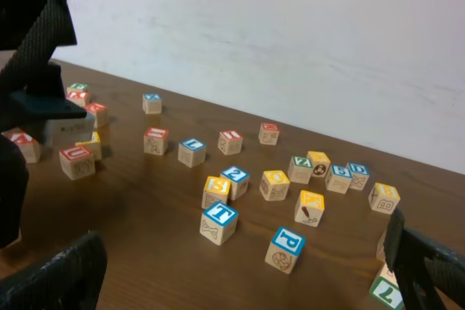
<question>On the horizontal interval spanning the centers of the pale block at (x=385, y=198) and the cube at (x=220, y=215), which end, right or left, is the pale block at (x=385, y=198) at?</question>
<answer>Right</answer>
<question>If the camera image were accidentally flipped horizontally twice, which side of the gripper would the pale block at (x=385, y=198) be on, left or right?</question>
<answer>Right</answer>
